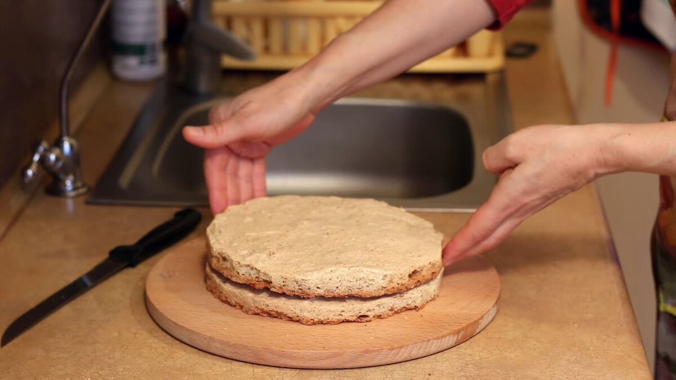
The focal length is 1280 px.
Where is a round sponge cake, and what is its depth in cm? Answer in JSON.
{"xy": [324, 246], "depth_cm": 109.6}
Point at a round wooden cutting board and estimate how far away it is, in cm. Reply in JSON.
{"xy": [315, 340], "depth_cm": 103.2}
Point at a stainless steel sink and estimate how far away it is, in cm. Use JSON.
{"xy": [328, 151], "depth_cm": 167.5}
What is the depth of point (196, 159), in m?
1.585
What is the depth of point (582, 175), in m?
1.046
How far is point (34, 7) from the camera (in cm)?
142.4
